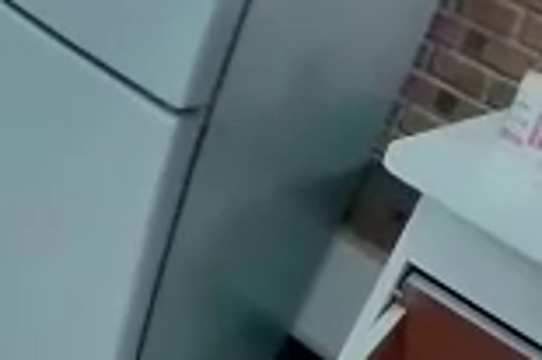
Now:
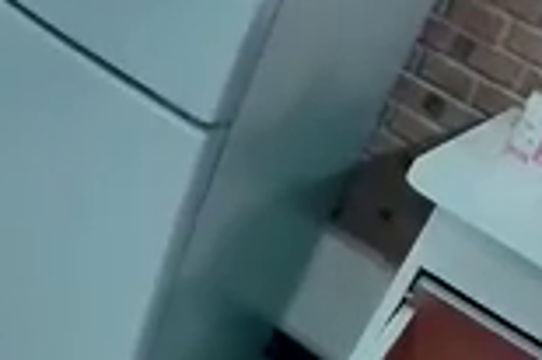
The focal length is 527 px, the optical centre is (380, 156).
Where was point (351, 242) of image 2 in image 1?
[360, 244]
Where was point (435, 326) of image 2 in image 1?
[427, 324]
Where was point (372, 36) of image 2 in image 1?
[372, 28]
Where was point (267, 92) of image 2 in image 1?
[250, 80]
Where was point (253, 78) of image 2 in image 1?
[230, 64]
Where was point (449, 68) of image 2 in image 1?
[461, 64]
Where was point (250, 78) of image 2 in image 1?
[226, 63]
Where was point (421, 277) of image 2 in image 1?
[410, 273]
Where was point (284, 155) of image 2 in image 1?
[280, 150]
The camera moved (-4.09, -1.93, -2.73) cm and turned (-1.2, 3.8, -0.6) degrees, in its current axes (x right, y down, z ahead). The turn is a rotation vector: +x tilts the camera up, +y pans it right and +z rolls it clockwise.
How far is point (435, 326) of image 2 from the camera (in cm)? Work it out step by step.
In image 1: (427, 324)
Lens distortion: too large to triangulate
Depth by eye: about 46.9 cm
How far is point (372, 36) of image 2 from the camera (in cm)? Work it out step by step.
In image 1: (372, 28)
Lens distortion: small
Without the rotation = (372, 28) rotated by (1.2, -3.8, 0.6) degrees = (338, 16)
Disparity in x = 338 - 372 = -34 px
Pixels from centre = 338 - 380 = -42 px
Depth = (focal length * move right - pixels from centre * move ahead) / disparity = (527 * (-4.09) - (-42) * (-2.73)) / (-34) = (-2155.43 - 114.66) / (-34) = -2270.09 / (-34) = 66.8 cm
